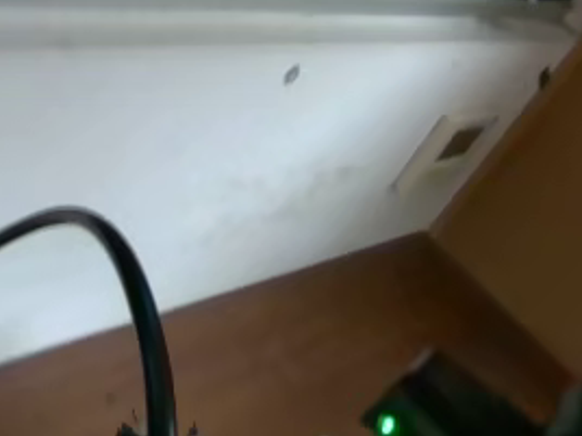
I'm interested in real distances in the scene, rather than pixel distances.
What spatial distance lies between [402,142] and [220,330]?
0.32 metres

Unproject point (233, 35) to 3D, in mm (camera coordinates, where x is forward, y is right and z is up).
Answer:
(544, -46, 140)

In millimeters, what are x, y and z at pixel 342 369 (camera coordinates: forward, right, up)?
(878, 59, -185)

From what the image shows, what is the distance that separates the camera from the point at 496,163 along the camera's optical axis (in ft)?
3.68

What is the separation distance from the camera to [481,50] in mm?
838

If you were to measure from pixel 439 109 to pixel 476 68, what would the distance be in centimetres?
6.1

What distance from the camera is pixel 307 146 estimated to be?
2.427 ft

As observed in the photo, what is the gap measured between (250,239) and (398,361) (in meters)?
0.27

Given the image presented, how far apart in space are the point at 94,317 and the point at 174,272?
3.91 inches

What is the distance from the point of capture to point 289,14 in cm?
59.1

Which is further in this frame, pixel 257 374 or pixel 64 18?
pixel 257 374

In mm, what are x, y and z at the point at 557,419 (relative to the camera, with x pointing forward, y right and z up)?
(421, 147, -113)

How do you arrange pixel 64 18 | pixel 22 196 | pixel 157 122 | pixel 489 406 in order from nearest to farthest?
pixel 64 18 < pixel 489 406 < pixel 22 196 < pixel 157 122

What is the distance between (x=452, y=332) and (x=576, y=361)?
0.606ft

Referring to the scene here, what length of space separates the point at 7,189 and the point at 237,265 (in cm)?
38.8

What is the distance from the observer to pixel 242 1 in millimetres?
556

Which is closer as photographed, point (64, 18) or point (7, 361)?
point (64, 18)

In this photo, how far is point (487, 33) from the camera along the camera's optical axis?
0.83 m

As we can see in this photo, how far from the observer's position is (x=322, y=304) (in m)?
0.95

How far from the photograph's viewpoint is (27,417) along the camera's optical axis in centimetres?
62.6

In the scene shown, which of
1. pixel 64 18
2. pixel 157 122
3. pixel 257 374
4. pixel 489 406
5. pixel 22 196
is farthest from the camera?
pixel 257 374

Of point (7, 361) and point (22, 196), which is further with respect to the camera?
point (7, 361)

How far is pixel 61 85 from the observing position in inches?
17.89
